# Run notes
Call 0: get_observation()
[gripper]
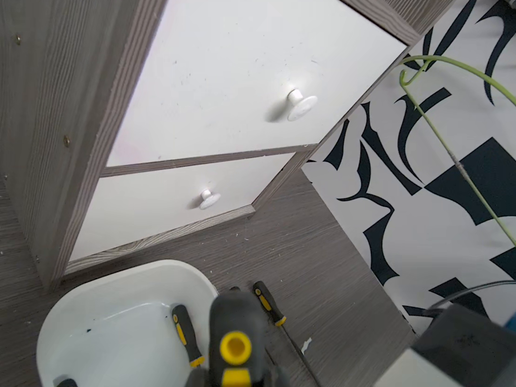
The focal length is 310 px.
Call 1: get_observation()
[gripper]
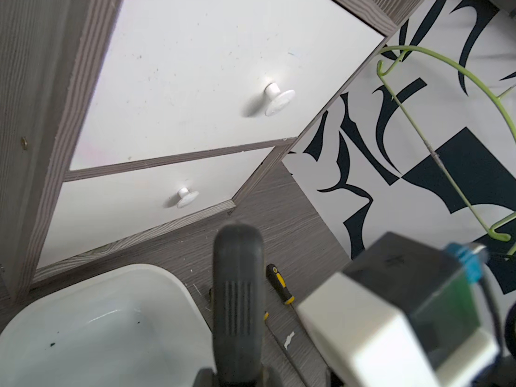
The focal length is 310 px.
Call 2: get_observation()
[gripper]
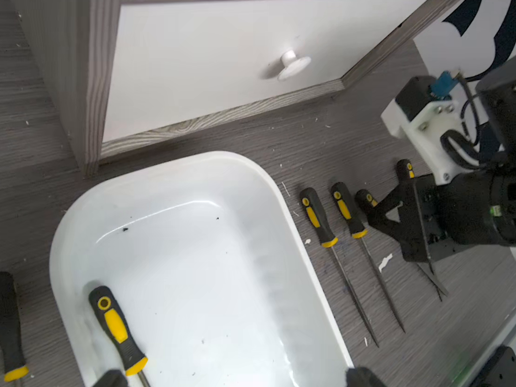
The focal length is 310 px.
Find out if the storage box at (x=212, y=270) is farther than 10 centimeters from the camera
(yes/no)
yes

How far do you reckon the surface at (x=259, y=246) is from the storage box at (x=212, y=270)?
roughly 4.4 centimeters

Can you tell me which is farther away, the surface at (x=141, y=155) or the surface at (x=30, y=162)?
the surface at (x=141, y=155)

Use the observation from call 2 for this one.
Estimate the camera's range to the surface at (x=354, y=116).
roughly 42.5 centimeters

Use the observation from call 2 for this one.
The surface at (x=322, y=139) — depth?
roughly 38.1 centimeters

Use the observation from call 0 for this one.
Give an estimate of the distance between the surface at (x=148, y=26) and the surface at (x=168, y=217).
roughly 22.8 centimeters

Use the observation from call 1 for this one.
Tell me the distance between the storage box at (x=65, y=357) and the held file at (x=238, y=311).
roughly 26.1 centimeters

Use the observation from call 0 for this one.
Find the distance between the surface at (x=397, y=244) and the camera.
roughly 70.4 centimeters

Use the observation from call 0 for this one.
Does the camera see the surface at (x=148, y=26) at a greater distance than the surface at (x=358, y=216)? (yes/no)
no

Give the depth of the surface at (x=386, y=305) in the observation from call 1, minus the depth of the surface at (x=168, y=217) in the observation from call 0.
-25.3 centimeters

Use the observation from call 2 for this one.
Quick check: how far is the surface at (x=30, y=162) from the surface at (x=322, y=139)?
roughly 29.6 centimeters

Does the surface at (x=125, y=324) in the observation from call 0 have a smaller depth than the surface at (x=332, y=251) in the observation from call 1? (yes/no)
yes

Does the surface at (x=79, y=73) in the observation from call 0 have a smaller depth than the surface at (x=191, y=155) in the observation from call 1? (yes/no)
yes

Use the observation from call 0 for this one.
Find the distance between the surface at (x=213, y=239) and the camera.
roughly 44.6 centimeters

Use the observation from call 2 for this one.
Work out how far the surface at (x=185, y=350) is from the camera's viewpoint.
roughly 23.0 centimeters

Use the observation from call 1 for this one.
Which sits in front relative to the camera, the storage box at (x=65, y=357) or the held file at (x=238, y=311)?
the held file

